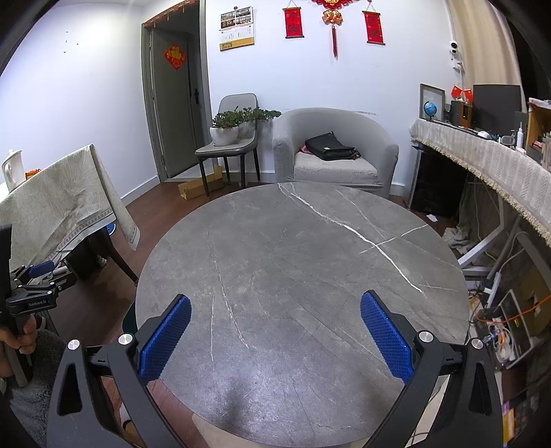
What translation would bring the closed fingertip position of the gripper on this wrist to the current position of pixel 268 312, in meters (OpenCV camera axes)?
(-0.008, 0.047, 0.080)

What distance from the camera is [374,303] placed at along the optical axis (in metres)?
0.09

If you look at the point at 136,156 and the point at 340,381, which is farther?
the point at 136,156

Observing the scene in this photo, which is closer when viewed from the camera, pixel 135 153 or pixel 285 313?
pixel 285 313

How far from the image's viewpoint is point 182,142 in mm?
2393

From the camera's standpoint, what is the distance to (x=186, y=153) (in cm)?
250.4

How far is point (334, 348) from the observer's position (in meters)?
0.17

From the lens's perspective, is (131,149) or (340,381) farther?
(131,149)

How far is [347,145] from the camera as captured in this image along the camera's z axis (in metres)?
1.32

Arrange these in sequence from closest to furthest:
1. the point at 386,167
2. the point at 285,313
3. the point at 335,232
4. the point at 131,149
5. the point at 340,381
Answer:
1. the point at 340,381
2. the point at 285,313
3. the point at 335,232
4. the point at 386,167
5. the point at 131,149

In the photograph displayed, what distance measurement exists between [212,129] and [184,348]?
152.2 cm

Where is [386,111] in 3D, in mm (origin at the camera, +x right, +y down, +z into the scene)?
(857, -935, 1274)

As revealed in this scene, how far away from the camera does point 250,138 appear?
5.009 feet

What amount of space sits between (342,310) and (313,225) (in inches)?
6.52

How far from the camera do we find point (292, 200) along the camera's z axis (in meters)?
0.42

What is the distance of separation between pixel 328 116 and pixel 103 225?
1520 millimetres

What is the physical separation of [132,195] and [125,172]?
10.89 inches

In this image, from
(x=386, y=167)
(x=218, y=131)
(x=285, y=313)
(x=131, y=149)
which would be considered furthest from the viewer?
(x=131, y=149)

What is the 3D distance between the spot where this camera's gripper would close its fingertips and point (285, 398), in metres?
0.10

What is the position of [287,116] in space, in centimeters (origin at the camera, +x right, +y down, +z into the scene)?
(8.0, -76.2, 124.9)

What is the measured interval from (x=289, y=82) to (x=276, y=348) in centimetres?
174.4

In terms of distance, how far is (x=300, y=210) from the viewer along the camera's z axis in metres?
0.39

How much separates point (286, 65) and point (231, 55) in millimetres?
504

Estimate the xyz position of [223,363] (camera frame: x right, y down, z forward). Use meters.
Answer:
(-0.047, 0.119, 0.161)

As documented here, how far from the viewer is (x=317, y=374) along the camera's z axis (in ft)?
0.49

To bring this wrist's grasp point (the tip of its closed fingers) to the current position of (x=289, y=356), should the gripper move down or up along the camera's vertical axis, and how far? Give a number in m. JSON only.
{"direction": "down", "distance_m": 0.075}

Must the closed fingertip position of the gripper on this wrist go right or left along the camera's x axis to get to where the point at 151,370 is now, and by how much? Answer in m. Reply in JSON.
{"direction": "left", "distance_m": 0.049}
